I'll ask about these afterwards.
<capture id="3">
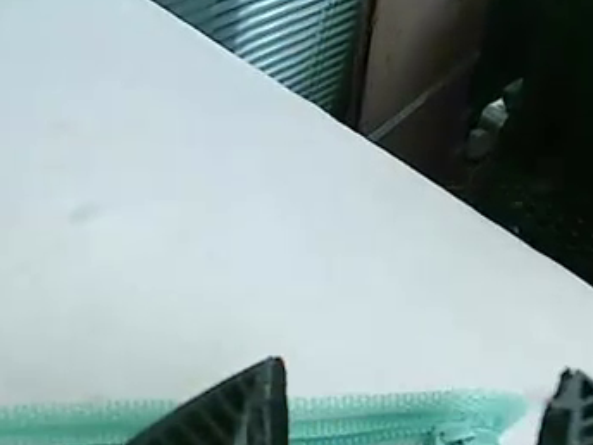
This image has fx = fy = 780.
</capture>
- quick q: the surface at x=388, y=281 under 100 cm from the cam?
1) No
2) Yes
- 2
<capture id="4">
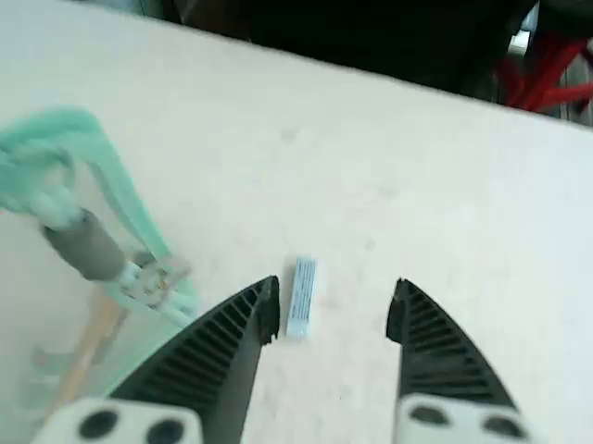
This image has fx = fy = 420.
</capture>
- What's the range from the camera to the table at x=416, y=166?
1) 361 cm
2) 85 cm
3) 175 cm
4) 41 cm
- 4
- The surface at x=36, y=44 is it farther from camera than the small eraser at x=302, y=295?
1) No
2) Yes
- 2
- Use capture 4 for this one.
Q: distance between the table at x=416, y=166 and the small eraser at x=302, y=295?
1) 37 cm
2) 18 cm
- 2
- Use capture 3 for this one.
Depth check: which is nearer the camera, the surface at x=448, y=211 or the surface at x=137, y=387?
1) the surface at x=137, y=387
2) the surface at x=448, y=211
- 1
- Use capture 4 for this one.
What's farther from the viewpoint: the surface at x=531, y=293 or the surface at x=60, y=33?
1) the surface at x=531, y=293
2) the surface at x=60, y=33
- 2
